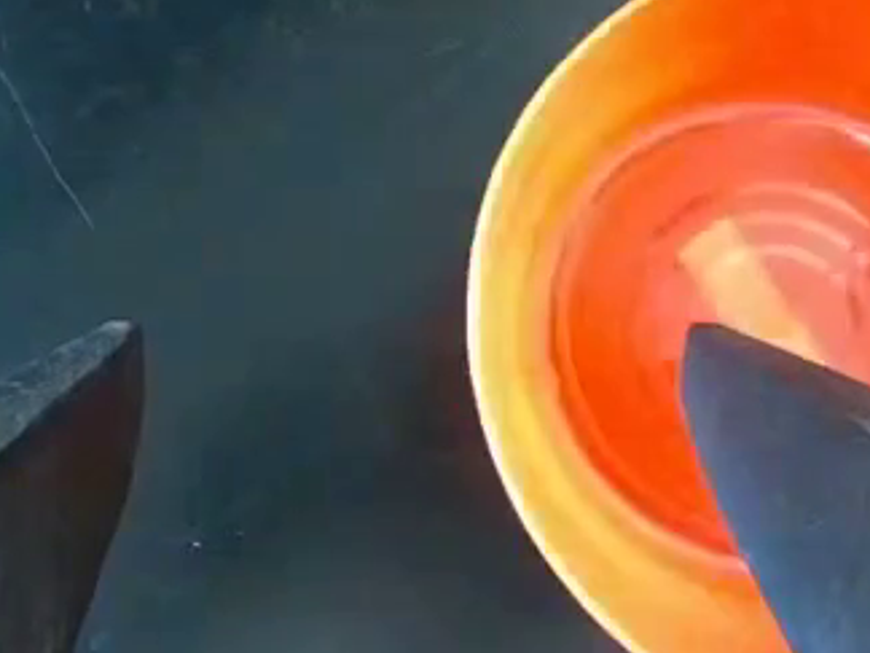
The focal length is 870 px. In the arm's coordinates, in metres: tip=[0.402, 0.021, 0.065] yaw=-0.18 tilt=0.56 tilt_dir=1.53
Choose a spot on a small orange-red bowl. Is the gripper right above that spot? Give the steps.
Small orange-red bowl: at (788, 256)
Where the gripper would land: (417, 370)
Error right in the picture: about 0.069 m
Error up in the picture: about 0.021 m
Picture right, in the arm's axes = (cos(yaw), sin(yaw)) = (cos(-0.18), sin(-0.18)) = (0.984, -0.179)
Picture up, in the arm's axes = (-sin(yaw), cos(yaw)) = (0.179, 0.984)
Move = error right * picture right + error up * picture up = 0.069 * (0.984, -0.179) + 0.021 * (0.179, 0.984) = (0.072, 0.008) m
Goal = tip + move = (0.402, 0.021) + (0.072, 0.008) = (0.474, 0.029) m
Distance to move = sqrt(0.072^2 + 0.008^2) = 0.072 m
Lined up (within 0.02 m)? 0.072 >= 0.02, so no
